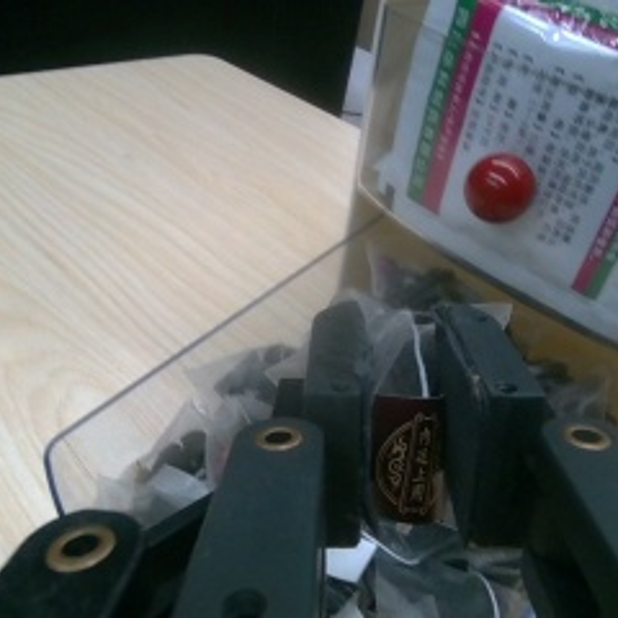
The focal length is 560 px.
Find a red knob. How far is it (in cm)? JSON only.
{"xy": [500, 186], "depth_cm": 13.5}
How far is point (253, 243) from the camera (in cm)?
34.7
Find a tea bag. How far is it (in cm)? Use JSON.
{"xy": [408, 451], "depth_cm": 8.9}
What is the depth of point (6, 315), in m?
0.27
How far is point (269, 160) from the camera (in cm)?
43.2
